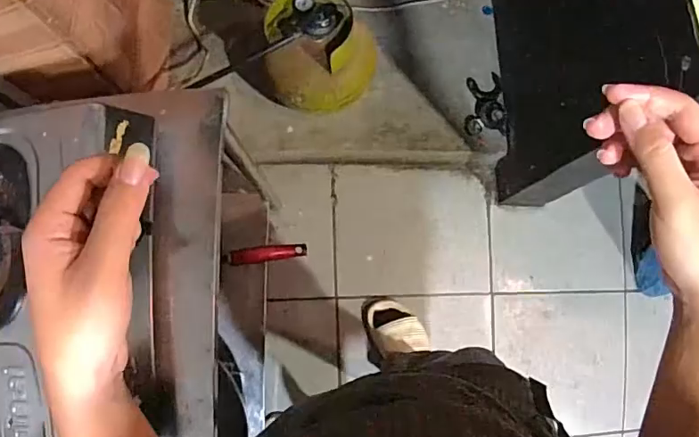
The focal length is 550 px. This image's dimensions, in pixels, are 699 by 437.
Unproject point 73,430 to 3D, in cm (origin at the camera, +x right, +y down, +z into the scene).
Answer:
(-15.1, 10.8, 25.3)

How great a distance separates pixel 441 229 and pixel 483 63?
1.550 feet

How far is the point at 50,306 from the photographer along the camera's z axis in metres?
0.239

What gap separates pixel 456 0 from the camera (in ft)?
4.671

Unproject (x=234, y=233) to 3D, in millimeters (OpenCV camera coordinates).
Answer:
(-275, 31, 1303)

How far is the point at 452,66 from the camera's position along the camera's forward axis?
142.2 centimetres

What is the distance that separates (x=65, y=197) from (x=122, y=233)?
0.145 ft

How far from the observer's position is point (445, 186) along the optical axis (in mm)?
1453

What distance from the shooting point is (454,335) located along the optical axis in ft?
4.608

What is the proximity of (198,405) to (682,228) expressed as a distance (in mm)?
559

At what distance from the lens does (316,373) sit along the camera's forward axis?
1.388 meters

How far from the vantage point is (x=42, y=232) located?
24.9cm

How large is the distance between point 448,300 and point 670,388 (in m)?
1.134

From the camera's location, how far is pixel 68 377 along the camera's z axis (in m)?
0.243

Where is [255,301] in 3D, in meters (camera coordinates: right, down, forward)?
(-0.223, 0.194, 1.275)

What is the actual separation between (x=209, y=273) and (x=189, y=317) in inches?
2.38

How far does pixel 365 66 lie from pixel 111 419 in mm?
1095

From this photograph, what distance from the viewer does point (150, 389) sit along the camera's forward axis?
1.932 ft
